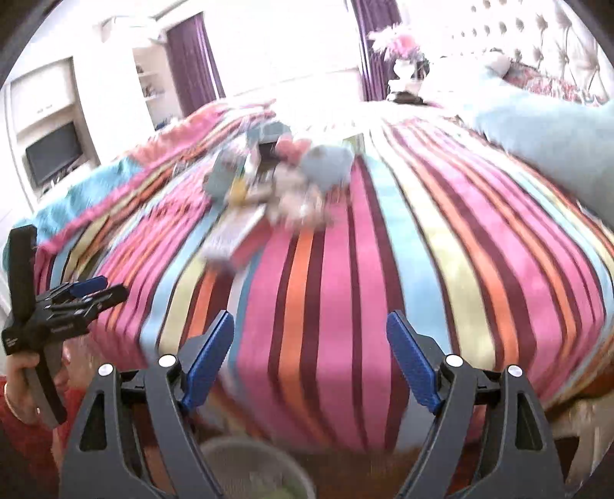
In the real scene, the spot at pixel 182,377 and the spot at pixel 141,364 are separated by 0.224 m, point to point.
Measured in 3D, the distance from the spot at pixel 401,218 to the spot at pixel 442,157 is 0.243 m.
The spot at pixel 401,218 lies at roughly 0.245 m from the camera.
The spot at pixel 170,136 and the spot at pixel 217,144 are 0.203 m apart.
